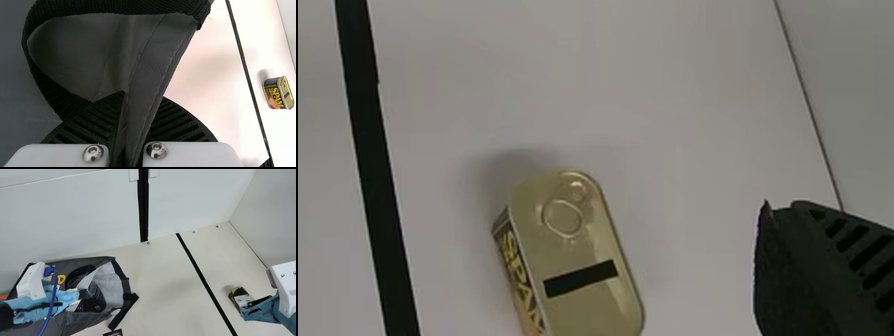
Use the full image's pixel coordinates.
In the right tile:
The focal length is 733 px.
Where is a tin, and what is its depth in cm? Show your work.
Location: (566, 268)
Edge pixels: (510, 284), (621, 247)
Size in the image = √((621 − 510)² + (284 − 247)²) = 117 px
Actual size ≈ 6.4 cm
Distance from the camera = focal length × actual size ÷ size in the image = 733 × 6.4 ÷ 117 = 40.1 cm
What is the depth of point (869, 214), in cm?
49.5
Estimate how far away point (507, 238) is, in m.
0.402
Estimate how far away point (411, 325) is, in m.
0.398
